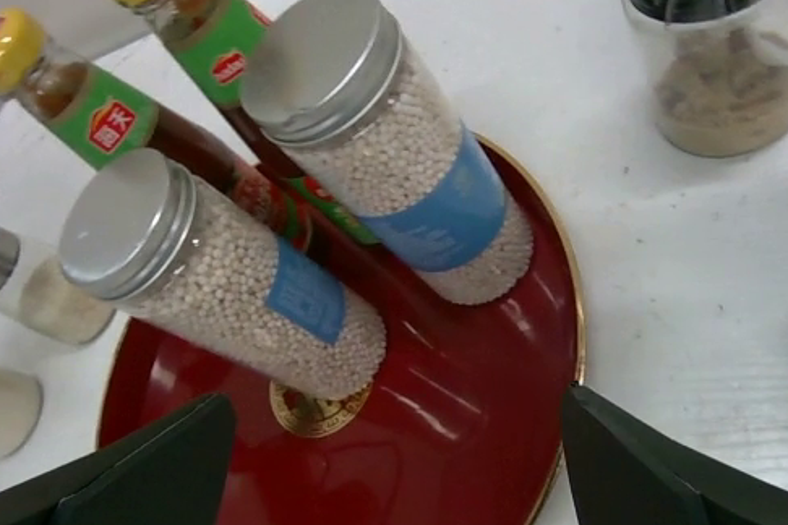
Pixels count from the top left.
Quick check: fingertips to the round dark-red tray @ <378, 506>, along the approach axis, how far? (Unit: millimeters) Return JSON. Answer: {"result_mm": 47}
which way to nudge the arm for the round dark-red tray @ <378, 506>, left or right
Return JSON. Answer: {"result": "left"}
